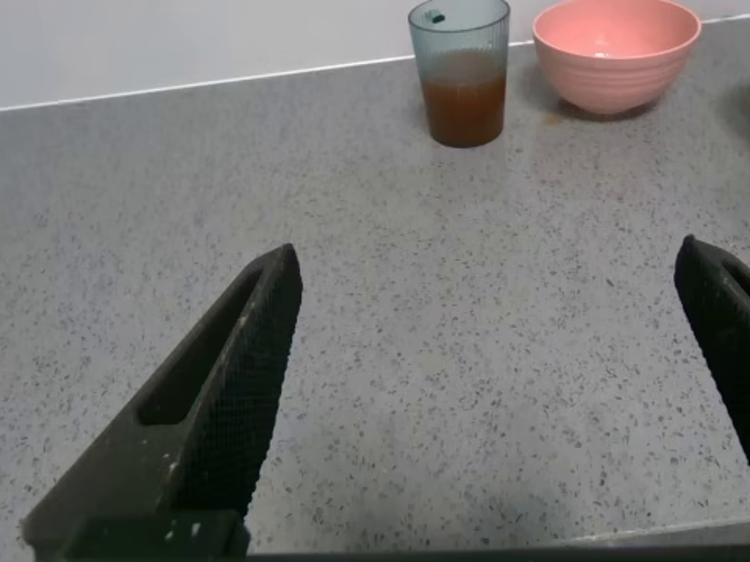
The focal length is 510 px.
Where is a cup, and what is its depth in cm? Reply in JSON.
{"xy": [461, 71], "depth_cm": 40.8}
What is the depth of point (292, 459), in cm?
27.1
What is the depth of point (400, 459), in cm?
26.5
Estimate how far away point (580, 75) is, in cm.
43.3
